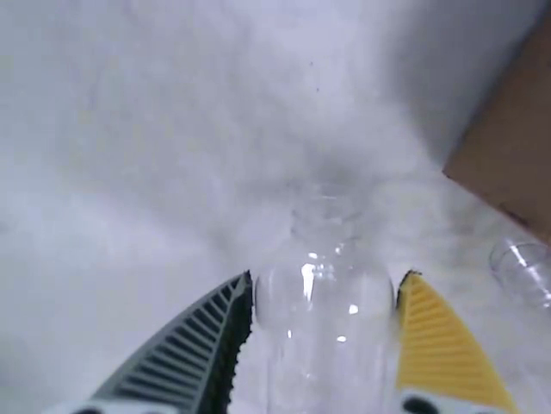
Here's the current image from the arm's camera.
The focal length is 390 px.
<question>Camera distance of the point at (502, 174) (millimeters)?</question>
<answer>95</answer>
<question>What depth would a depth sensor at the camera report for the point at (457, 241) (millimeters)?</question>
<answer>138</answer>
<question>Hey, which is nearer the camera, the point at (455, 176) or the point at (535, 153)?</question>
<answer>point at (535, 153)</answer>
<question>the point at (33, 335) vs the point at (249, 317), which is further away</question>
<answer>point at (33, 335)</answer>
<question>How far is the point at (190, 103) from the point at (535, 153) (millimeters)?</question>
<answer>90</answer>
